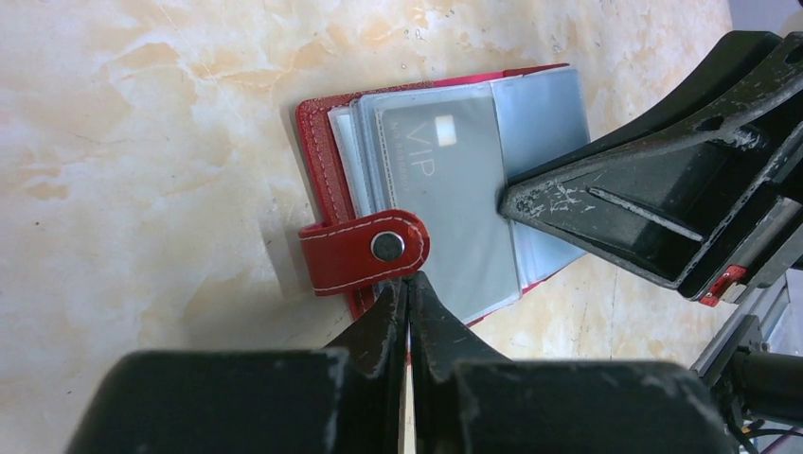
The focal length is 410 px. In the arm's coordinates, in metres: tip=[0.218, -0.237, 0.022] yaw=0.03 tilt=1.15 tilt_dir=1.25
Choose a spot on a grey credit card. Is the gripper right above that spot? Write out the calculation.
Grey credit card: pixel (438, 136)
Spot straight below the gripper: (388, 280)
Gap right in the image ≈ 0.009 m
Gap up in the image ≈ 0.055 m
Image right, in the arm's axes = (cos(yaw), sin(yaw)) = (cos(0.03), sin(0.03)) = (1.000, 0.030)
Image up, in the arm's axes = (-sin(yaw), cos(yaw)) = (-0.030, 1.000)
Move = gap right × image right + gap up × image up = 0.009 × (1.000, 0.030) + 0.055 × (-0.030, 1.000) = (0.007, 0.055) m
Goal = tip + move = (0.218, -0.237) + (0.007, 0.055) = (0.225, -0.182) m
Length of the move = √(0.007² + 0.055²) = 0.055 m
Lined up (within 0.02 m)? 0.055 ≥ 0.02, so no
